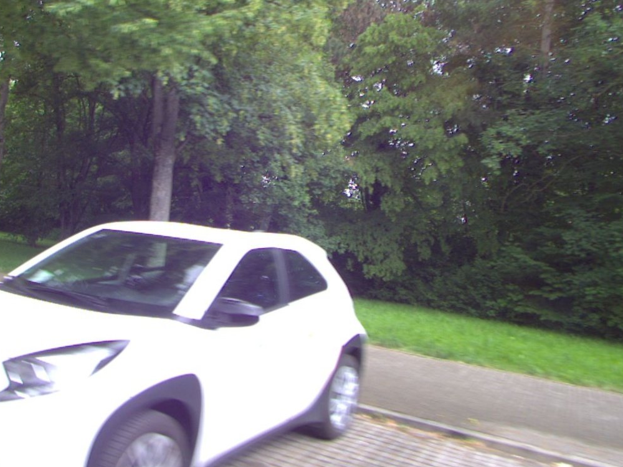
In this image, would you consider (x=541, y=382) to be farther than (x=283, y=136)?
No

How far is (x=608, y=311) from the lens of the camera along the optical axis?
21080mm

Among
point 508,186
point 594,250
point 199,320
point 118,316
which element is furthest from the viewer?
point 508,186

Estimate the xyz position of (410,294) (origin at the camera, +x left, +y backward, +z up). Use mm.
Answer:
(-3885, -26009, -2415)

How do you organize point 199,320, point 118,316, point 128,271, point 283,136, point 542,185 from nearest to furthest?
point 118,316 < point 199,320 < point 128,271 < point 283,136 < point 542,185

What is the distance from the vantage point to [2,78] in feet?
38.5

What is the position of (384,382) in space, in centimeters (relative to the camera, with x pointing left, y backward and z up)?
(-75, -682, -154)

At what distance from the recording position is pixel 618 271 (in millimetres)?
19306

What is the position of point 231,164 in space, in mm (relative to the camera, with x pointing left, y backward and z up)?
(2430, -18383, 2009)

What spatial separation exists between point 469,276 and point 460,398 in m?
17.9

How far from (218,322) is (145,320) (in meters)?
0.40

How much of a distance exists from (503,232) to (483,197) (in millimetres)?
2659

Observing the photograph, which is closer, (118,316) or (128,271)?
(118,316)

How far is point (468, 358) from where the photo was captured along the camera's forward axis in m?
9.11

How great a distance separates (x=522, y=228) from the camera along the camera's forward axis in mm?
26053

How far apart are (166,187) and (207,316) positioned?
420 inches

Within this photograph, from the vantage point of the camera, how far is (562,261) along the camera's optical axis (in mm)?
22472

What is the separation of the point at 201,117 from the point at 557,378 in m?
7.90

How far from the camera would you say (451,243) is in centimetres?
2729

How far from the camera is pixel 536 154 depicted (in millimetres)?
23350

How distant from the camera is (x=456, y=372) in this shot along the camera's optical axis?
799cm

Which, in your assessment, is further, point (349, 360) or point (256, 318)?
point (349, 360)

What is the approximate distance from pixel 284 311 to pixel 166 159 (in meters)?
10.2
